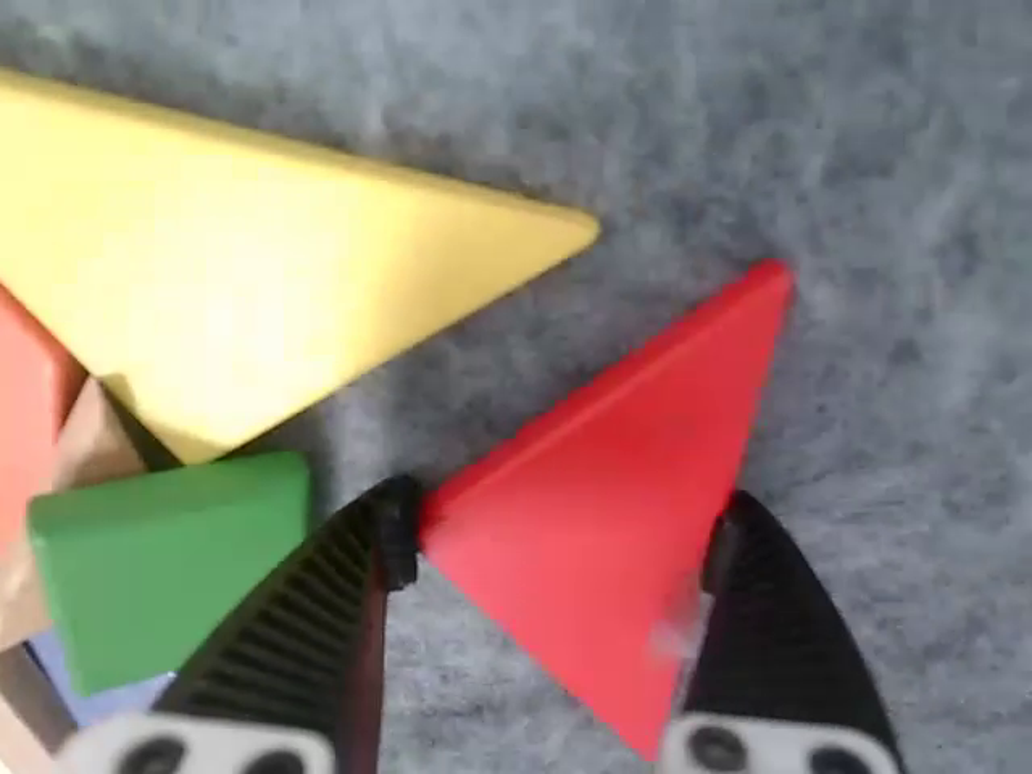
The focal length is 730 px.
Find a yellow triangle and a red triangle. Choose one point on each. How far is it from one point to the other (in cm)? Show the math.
Yellow triangle: pixel (241, 289), depth ≈ 9.4 cm
Red triangle: pixel (611, 502), depth ≈ 11.1 cm
Difference in the image plane ≈ 5.8 cm
Depth difference = 11.1 − 9.4 = 1.7 cm
Straight-line distance = √(difference in the image plane² + depth difference²) = √(5.8² + 1.7²) = 6.0 cm
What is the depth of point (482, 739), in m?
0.143
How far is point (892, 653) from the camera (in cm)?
12.9
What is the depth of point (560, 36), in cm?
8.7
